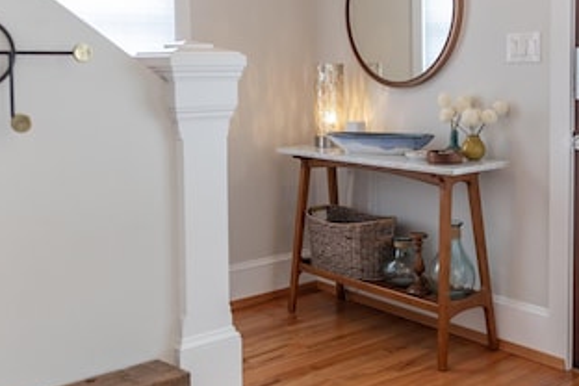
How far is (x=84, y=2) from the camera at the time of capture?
3.19 m

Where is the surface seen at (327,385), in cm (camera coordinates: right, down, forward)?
(14, 69, 281)

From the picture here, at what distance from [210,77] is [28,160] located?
1.66 feet

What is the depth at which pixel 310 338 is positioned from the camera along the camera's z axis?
331 cm

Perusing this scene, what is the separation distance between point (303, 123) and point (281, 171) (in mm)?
288

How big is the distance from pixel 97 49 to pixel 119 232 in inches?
18.4

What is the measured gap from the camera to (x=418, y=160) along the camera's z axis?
3.07 meters

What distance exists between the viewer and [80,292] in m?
1.92

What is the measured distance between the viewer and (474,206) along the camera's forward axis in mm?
2960

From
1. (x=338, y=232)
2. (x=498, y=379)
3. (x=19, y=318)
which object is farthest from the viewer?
(x=338, y=232)

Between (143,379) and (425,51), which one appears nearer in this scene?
(143,379)

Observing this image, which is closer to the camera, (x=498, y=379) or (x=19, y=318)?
(x=19, y=318)

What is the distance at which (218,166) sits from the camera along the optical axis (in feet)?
6.86

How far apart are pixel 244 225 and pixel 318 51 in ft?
3.25

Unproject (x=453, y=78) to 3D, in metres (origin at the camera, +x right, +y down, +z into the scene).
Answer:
(0.71, -0.50, 3.20)

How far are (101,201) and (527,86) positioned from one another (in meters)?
1.77

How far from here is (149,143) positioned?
6.51 feet

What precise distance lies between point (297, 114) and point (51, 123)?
222 centimetres

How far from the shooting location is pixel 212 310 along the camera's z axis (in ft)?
7.00

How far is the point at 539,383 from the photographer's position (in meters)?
2.77

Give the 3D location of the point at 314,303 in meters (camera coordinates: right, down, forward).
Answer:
(0.13, 0.55, 3.83)

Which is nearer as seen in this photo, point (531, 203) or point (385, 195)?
point (531, 203)

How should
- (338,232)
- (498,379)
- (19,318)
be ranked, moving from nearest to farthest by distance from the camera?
(19,318) < (498,379) < (338,232)
